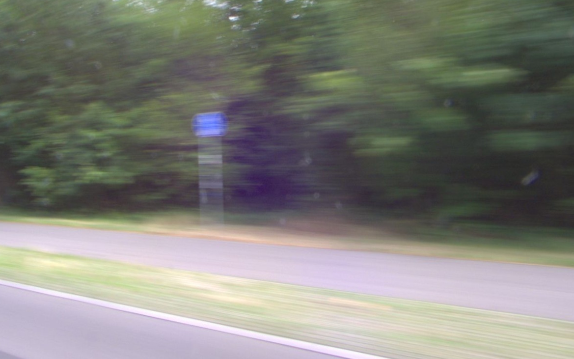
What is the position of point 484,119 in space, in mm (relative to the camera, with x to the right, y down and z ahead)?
(4560, -1329, 11324)

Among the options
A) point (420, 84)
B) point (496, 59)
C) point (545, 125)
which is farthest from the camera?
point (420, 84)

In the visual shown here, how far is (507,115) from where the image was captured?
10048 millimetres

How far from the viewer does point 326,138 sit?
41.9 ft

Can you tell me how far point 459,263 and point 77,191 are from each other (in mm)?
13174

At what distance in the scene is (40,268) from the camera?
8133 mm

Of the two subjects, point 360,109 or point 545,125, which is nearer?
point 545,125

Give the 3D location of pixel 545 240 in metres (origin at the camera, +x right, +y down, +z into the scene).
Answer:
(5.05, 1.16, 9.67)

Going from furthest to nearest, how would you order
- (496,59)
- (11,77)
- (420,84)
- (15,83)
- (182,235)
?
(11,77) > (15,83) > (182,235) > (420,84) > (496,59)

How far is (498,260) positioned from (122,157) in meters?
11.9

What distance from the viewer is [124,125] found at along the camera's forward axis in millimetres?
15935

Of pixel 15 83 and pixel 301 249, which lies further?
pixel 15 83

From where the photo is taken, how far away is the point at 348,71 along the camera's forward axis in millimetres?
12554

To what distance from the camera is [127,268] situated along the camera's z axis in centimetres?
807

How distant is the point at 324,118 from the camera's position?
12.7m

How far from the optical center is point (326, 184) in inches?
514

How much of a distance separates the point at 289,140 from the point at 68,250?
10.2 meters

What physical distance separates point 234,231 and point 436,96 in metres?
6.00

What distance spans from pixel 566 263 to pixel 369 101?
19.0 feet

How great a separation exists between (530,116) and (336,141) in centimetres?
451

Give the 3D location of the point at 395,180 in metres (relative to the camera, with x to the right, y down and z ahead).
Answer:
(2.65, 0.03, 12.00)

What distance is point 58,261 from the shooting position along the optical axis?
8670 mm

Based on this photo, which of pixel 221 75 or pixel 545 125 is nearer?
pixel 545 125
